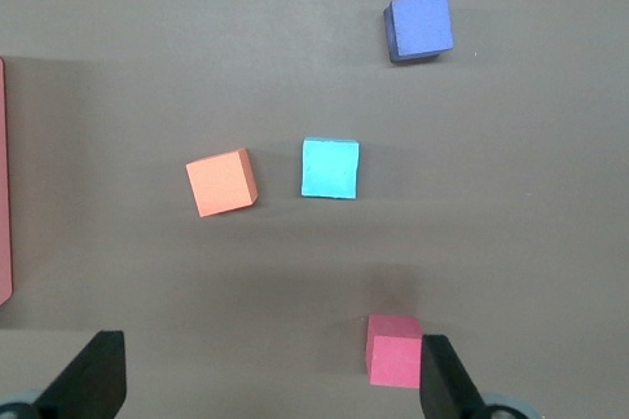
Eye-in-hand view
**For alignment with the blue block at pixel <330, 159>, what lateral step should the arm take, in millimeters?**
For the blue block at pixel <330, 159>: 35 mm right.

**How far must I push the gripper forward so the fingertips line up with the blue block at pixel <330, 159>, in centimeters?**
About 37.9 cm, forward only.

